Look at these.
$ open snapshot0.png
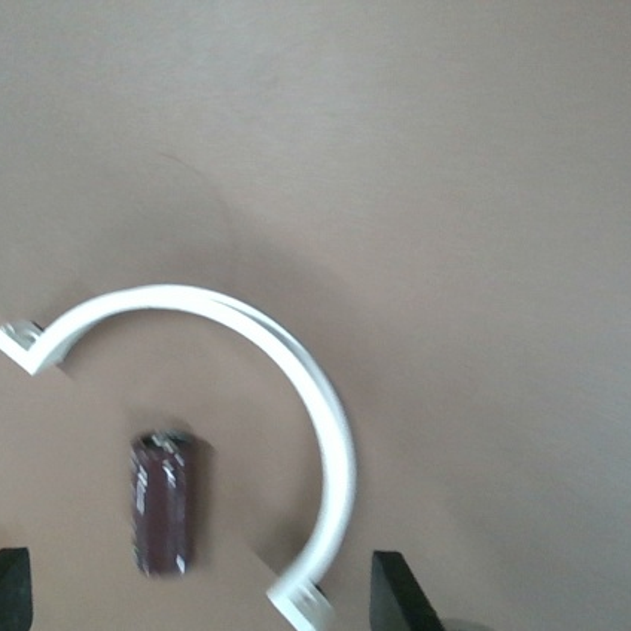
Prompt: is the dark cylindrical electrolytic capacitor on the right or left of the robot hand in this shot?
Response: left

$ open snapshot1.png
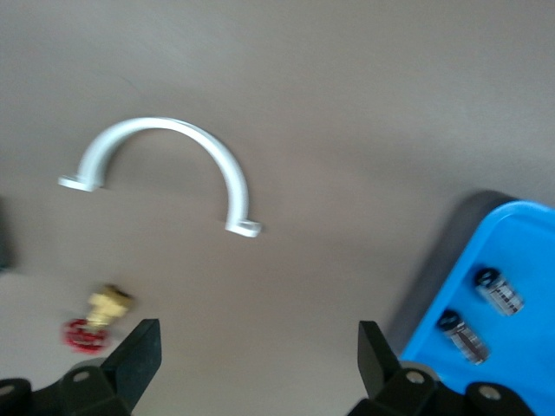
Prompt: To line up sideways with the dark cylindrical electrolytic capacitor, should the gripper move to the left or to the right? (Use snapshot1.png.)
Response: right

